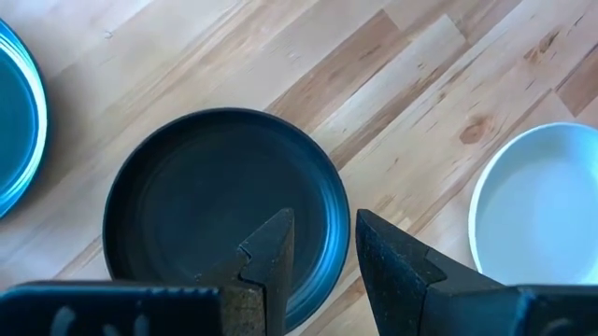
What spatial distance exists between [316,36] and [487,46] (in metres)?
0.180

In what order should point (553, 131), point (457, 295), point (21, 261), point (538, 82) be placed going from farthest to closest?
point (538, 82) > point (553, 131) > point (21, 261) > point (457, 295)

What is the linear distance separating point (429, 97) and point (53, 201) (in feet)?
1.160

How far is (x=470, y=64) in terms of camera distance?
30.6 centimetres

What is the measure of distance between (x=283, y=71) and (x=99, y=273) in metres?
0.240

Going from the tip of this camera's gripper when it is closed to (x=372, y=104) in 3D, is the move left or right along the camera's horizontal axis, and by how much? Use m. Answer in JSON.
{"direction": "right", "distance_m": 0.059}

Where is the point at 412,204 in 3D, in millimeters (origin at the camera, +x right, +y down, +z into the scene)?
(109, 34, 297)

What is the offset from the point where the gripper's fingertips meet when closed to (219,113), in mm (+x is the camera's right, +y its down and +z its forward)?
(-77, -66, 138)

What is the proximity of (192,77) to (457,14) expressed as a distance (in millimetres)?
270

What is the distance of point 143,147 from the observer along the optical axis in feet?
0.778

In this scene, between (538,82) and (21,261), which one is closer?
(21,261)

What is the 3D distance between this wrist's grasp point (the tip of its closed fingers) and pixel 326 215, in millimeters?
165

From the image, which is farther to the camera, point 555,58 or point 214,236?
point 555,58

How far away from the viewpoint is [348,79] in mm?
288

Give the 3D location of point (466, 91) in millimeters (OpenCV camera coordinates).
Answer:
(168, -80, 305)

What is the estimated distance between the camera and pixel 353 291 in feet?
0.946

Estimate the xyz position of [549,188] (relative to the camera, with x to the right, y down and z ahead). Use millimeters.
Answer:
(261, 18, 313)

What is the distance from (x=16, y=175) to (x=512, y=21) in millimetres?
479

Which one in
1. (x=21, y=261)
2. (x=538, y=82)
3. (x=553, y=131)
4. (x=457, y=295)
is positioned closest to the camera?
(x=457, y=295)

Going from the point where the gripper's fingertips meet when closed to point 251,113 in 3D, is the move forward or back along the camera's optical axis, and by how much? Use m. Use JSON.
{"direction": "forward", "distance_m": 0.142}

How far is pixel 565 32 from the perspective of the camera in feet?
1.059

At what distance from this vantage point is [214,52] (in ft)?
0.889

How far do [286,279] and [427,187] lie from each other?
251 mm

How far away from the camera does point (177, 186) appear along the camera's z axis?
0.847 feet

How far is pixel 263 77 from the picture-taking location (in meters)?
0.277

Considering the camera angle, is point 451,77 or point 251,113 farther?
point 451,77

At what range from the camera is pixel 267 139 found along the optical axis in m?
0.264
